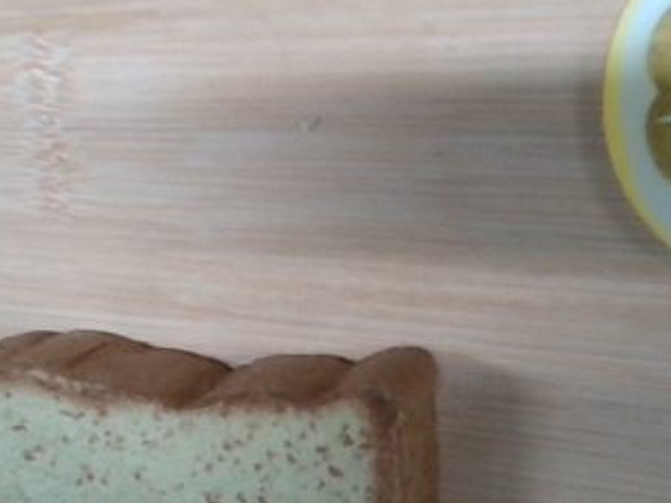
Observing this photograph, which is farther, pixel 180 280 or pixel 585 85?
pixel 180 280

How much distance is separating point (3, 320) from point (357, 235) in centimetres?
8.9

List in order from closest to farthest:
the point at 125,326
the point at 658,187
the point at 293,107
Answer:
1. the point at 658,187
2. the point at 293,107
3. the point at 125,326

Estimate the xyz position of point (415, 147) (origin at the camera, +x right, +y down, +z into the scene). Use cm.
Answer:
(1.3, -1.7, 14.5)

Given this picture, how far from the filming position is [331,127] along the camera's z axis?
0.150m

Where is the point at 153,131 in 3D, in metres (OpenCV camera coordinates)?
(-0.034, -0.023, 0.164)

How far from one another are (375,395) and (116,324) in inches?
2.59

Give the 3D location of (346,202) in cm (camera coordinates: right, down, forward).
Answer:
(0.2, -0.8, 15.2)

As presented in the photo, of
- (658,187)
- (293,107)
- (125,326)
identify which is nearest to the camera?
(658,187)

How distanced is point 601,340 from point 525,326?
0.013 meters

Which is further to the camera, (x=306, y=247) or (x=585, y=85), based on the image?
(x=306, y=247)

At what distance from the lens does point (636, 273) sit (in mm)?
135

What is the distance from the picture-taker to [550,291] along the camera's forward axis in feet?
0.465

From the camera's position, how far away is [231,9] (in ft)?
0.499

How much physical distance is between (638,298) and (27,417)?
119 millimetres

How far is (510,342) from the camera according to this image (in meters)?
0.147

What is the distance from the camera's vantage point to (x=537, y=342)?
14.5 cm

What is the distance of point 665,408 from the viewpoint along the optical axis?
13.9cm

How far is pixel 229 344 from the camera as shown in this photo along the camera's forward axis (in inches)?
6.71

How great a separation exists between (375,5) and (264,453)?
7.9cm

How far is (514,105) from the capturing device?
0.137 m

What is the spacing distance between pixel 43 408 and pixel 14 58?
0.228ft
